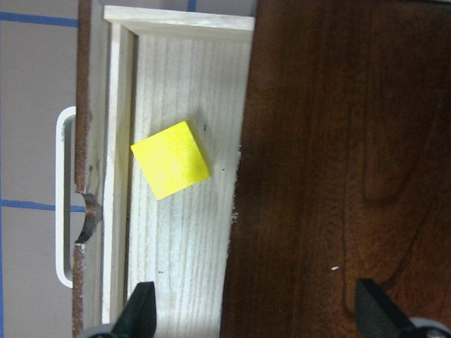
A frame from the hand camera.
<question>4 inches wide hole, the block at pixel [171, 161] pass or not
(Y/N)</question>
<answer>Y.</answer>
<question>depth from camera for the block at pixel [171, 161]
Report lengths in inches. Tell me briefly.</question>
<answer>11.6 inches from the camera.</answer>
